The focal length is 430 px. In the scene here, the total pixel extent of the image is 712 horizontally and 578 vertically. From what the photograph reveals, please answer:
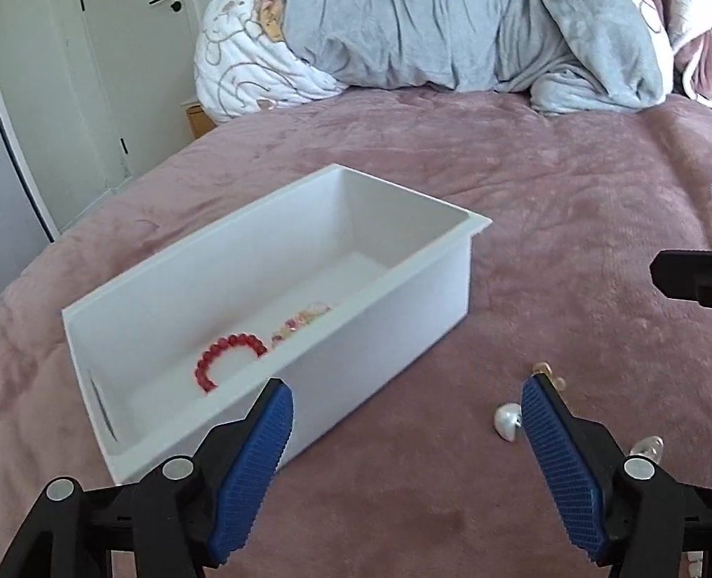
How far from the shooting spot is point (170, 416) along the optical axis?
1.051ft

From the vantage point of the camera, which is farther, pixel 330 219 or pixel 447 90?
pixel 447 90

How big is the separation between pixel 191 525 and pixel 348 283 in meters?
0.358

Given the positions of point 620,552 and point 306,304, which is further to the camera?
point 306,304

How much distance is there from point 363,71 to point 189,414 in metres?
0.879

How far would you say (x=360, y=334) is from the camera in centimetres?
25.8

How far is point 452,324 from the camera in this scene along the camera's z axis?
1.113 feet

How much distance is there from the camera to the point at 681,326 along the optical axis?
26.2cm

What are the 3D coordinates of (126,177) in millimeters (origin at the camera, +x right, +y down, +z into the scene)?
(-1452, -677, 2363)

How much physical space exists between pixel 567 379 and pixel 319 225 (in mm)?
264

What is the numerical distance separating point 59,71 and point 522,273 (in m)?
2.547

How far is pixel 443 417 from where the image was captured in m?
0.275

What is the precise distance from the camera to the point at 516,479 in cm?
22.9

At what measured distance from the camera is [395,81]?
0.901 meters

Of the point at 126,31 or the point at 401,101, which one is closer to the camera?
the point at 401,101

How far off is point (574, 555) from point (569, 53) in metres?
0.798

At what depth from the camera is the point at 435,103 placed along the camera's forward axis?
2.728 feet

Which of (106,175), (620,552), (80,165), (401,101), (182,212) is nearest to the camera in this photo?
(620,552)

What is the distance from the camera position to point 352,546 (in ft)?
0.710

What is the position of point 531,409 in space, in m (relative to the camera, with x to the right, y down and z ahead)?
(0.047, 0.033, 0.106)

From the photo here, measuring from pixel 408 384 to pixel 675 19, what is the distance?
91.3 centimetres

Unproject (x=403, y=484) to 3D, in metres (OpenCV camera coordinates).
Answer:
(0.027, 0.119, 0.242)

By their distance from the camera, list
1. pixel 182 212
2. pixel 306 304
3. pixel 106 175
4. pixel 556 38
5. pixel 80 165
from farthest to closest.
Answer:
pixel 106 175
pixel 80 165
pixel 556 38
pixel 182 212
pixel 306 304
